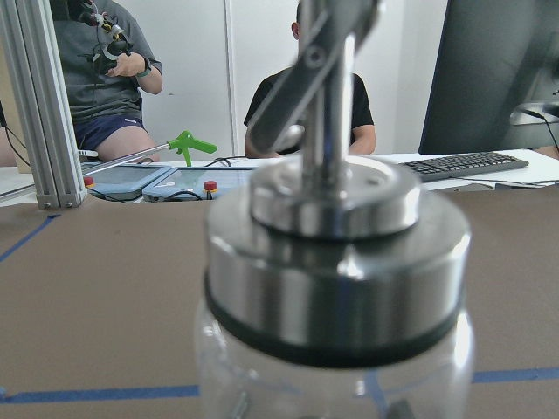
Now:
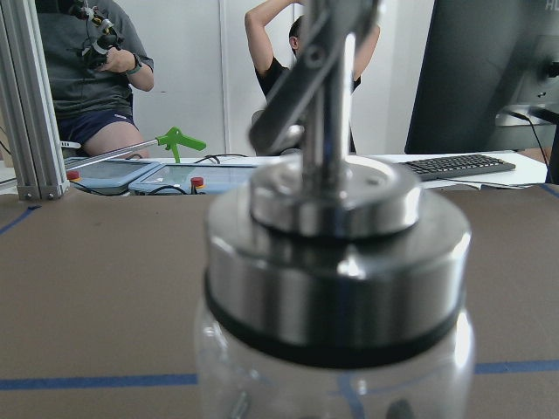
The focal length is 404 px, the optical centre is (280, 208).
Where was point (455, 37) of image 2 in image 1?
[468, 37]
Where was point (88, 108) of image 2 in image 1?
[99, 113]
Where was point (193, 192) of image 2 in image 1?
[208, 197]
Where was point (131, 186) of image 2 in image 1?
[145, 191]
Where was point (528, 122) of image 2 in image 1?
[543, 120]
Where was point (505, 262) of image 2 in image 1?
[527, 264]
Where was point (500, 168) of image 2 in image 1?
[512, 165]
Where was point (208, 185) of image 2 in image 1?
[221, 189]
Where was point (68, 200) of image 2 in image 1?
[87, 208]
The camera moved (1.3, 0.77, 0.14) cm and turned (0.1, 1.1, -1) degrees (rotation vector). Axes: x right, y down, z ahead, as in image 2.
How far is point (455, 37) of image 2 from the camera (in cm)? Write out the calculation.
Same point in image 1: (468, 37)
Lens distortion: small
Without the rotation = (468, 37) rotated by (-0.1, -1.1, 1) degrees = (461, 43)
Parallax in x = 461 - 455 = 6 px, too small to triangulate
Depth by eye ≈ 68.4 cm
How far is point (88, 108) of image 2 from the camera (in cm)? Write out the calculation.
Same point in image 1: (99, 113)
Lens distortion: small
Without the rotation = (99, 113) rotated by (-0.1, -1.1, 1) degrees = (91, 110)
Parallax in x = 91 - 88 = 3 px, too small to triangulate
Depth by eye ≈ 152.7 cm
